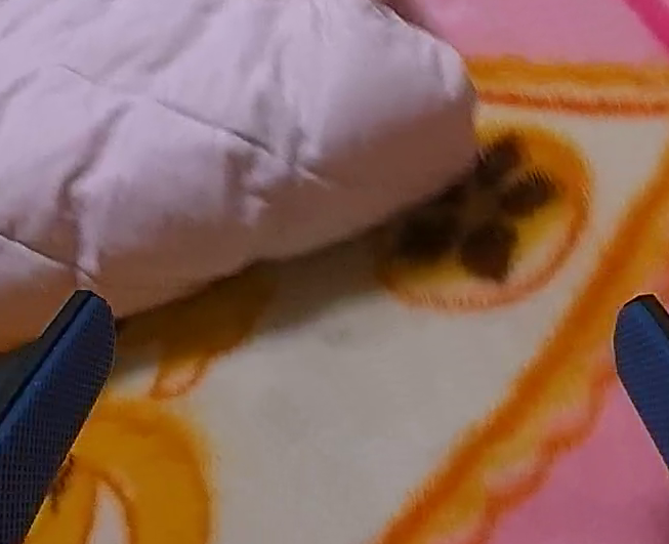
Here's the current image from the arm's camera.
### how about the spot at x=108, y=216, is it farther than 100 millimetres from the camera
yes

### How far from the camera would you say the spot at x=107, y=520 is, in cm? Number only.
22.4

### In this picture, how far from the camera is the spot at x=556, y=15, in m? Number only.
0.289

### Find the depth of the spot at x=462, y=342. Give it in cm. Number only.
21.5

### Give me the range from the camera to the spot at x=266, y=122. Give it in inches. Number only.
8.0

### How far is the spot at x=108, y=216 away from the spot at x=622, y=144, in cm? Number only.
19.9

